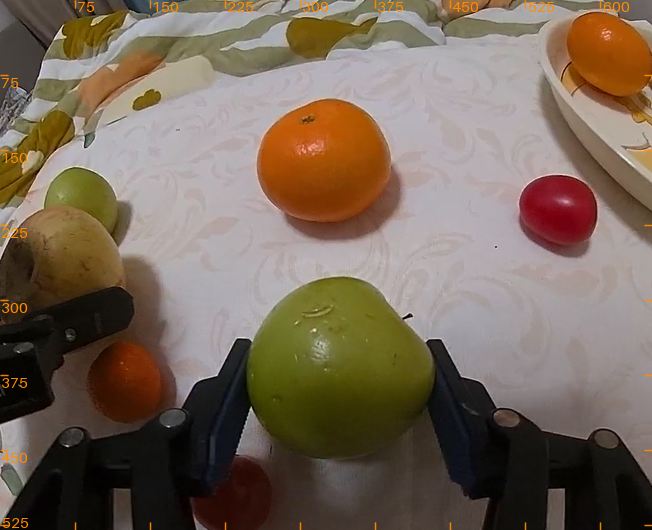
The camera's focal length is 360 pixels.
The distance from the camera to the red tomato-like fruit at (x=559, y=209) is 11.9 centimeters.
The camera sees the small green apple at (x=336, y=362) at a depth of 8.4 centimeters.
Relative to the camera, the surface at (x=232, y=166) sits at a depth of 20.2 centimeters.
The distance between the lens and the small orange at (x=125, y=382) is 12.4 centimeters.
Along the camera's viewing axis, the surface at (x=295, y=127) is 13.9 centimeters out.
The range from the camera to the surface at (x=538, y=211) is 12.5 centimeters.
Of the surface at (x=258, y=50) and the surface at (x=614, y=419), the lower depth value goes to the surface at (x=614, y=419).
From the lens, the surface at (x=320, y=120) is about 13.6 centimeters away.
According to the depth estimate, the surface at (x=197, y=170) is 20.9 centimeters from the camera.
